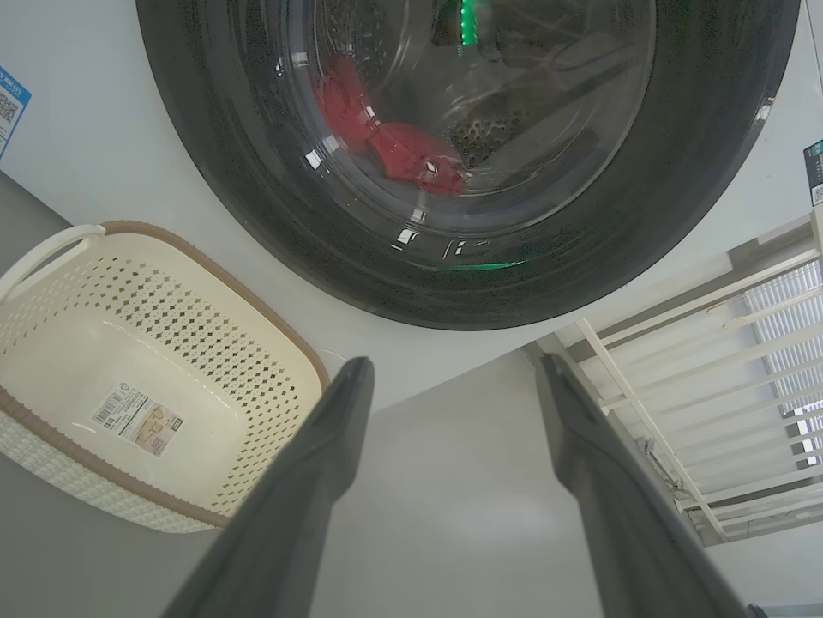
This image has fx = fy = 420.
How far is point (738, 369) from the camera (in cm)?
173.9
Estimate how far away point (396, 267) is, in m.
0.43
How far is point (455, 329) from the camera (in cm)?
45.8
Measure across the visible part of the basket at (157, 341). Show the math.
True span ~ 23.4 cm
Edge pixels: (53, 484), (214, 264)
Apparent span = sqrt((214 - 53)**2 + (484 - 264)**2) = 273 px
